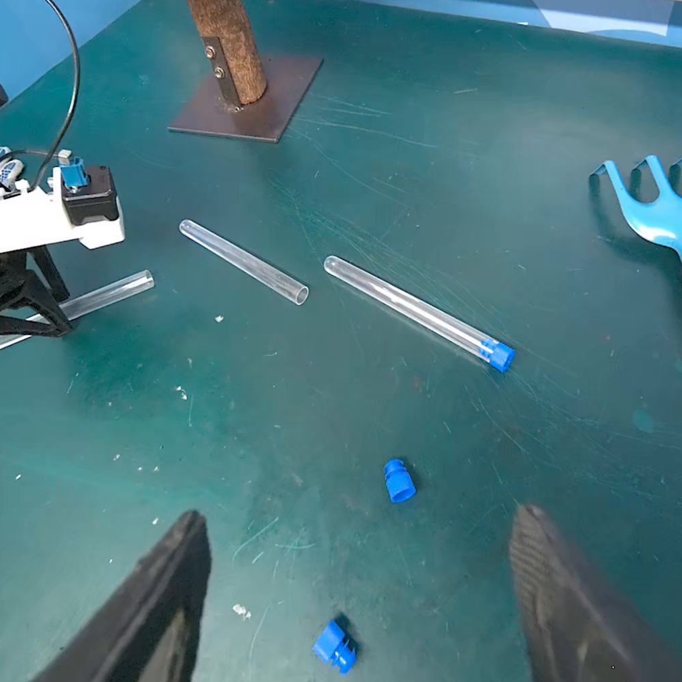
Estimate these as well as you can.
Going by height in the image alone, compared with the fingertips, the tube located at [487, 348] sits higher.
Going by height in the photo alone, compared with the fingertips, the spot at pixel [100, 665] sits lower.
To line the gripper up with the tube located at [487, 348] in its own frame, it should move 9 centimeters right and 9 centimeters down.
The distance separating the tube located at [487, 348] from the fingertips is 24 centimeters.
